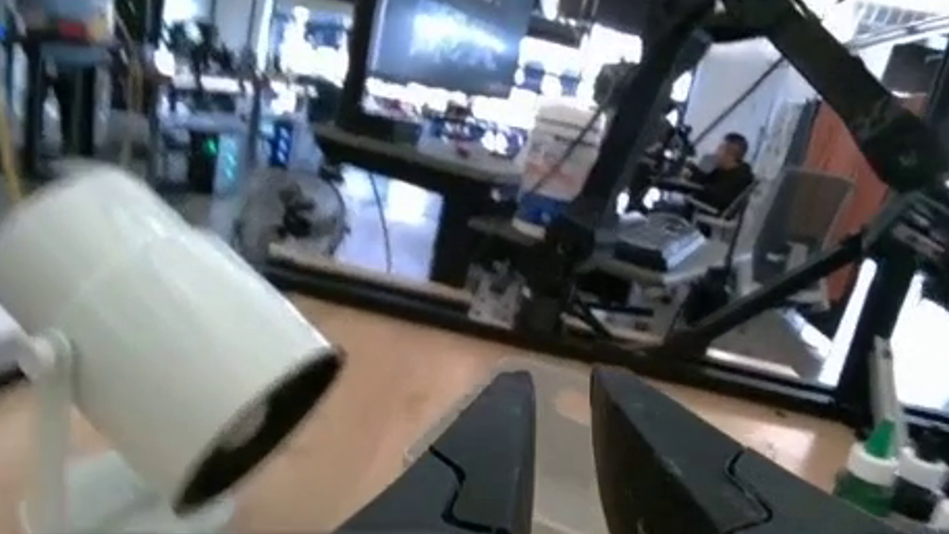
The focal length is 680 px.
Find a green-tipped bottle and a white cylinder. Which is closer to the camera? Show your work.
Green-tipped bottle: at (866, 481), depth ≈ 41.2 cm
White cylinder: at (206, 364), depth ≈ 28.1 cm
Depths: 28.1 < 41.2
Closer to the camera: white cylinder
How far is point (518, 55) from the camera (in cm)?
190.8
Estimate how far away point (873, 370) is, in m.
0.70
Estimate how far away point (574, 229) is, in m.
0.73
